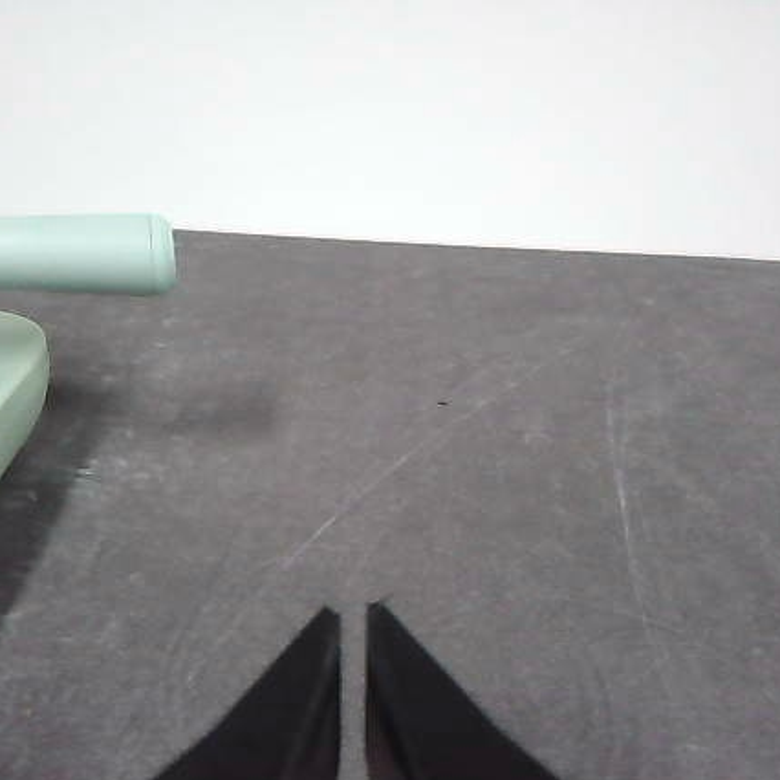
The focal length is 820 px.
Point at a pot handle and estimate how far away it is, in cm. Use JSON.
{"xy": [101, 251], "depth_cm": 31.2}
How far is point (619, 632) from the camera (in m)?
0.314
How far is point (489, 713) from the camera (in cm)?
27.7
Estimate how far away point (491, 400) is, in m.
0.472
